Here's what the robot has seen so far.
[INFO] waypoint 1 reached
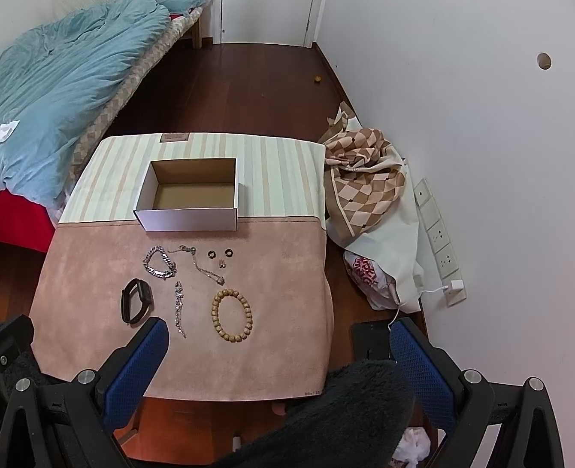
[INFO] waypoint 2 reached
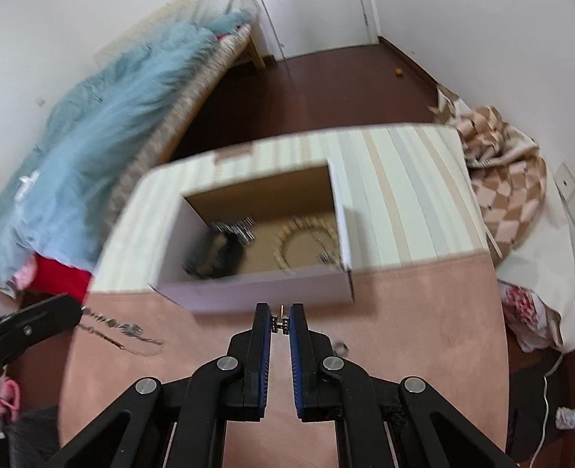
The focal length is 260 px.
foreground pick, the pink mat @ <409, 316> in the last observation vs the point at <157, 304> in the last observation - the pink mat @ <409, 316> in the last observation
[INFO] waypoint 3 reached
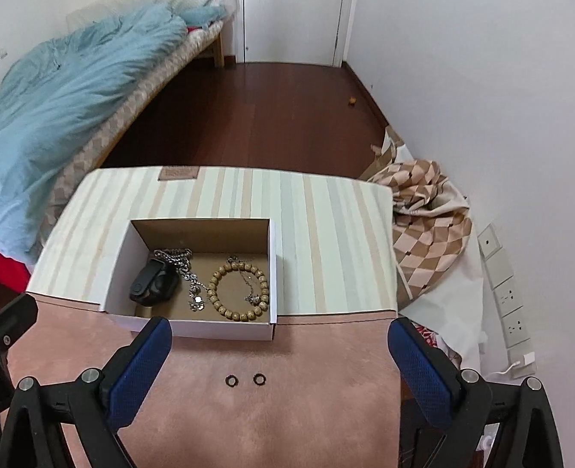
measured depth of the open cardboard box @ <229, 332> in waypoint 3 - 25 cm
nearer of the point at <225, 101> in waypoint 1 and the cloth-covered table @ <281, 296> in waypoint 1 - the cloth-covered table @ <281, 296> in waypoint 1
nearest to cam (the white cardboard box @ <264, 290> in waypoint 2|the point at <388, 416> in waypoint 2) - the point at <388, 416> in waypoint 2
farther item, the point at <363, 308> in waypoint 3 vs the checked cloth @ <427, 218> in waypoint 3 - the checked cloth @ <427, 218> in waypoint 3
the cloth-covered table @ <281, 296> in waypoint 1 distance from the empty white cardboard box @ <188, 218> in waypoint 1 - 20 cm
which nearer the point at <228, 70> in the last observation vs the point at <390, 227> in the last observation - the point at <390, 227> in the last observation
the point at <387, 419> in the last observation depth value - 23 cm
